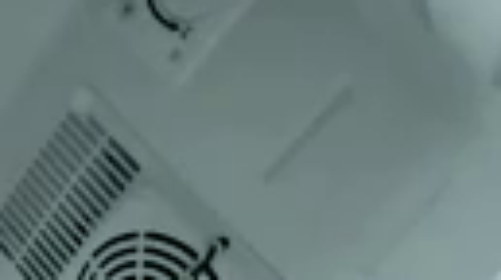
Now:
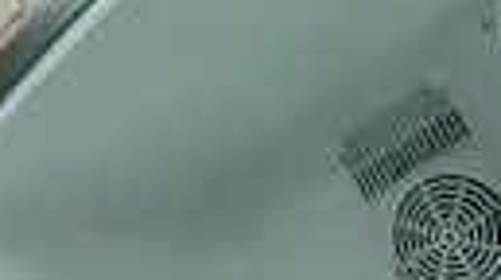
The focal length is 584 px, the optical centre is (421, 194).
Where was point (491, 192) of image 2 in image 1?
[183, 245]
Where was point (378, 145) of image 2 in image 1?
[35, 217]
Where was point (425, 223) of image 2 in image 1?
out of view
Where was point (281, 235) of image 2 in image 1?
out of view
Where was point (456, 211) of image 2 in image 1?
out of view
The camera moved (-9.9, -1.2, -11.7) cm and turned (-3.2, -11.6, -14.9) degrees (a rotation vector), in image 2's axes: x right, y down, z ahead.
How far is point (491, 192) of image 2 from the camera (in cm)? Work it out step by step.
Match in image 1: (183, 245)
Lens distortion: too large to triangulate
Depth by eye: about 37.8 cm
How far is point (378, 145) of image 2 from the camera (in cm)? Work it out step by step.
Match in image 1: (35, 217)
Lens distortion: too large to triangulate
Depth by eye: about 40.3 cm
